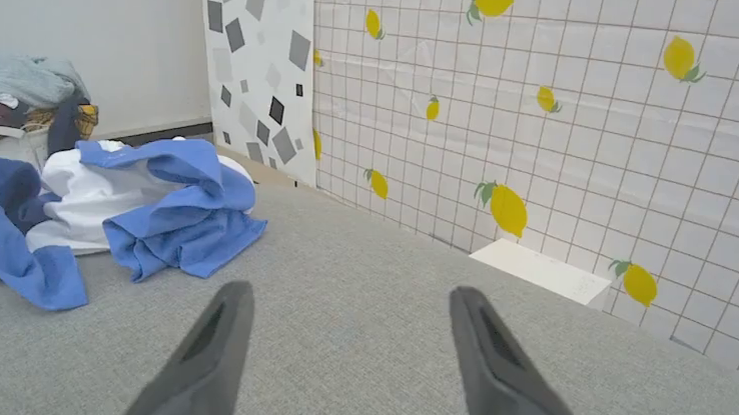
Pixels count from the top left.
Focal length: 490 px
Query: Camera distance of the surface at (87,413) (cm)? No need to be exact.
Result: 25 centimetres.
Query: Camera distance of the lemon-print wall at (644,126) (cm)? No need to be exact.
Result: 77 centimetres.
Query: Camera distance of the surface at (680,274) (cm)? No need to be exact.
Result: 78 centimetres.
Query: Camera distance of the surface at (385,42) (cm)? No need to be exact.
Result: 107 centimetres.
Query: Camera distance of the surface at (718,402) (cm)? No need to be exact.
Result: 29 centimetres.
